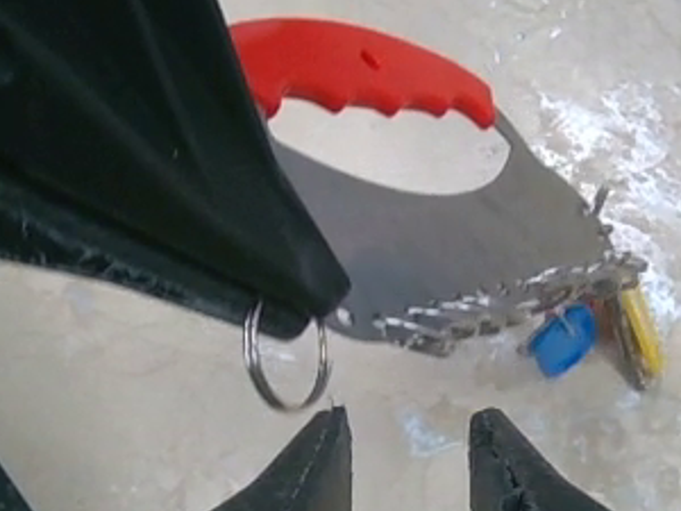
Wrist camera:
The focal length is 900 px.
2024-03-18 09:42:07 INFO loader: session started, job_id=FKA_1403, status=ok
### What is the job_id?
The job_id is FKA_1403.

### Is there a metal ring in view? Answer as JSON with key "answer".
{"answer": "yes"}

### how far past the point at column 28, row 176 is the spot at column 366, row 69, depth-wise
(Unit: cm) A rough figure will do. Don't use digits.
eight centimetres

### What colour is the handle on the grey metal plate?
Red

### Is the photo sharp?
No, the photo looks somewhat soft and blurry.

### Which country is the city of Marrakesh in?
Marrakesh is in Morocco.

